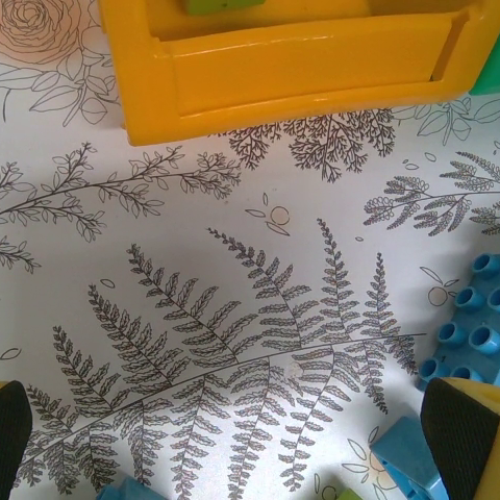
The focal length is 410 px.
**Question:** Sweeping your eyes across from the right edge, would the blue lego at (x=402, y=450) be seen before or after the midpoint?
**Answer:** before

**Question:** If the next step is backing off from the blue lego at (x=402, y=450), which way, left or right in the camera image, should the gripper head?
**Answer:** left

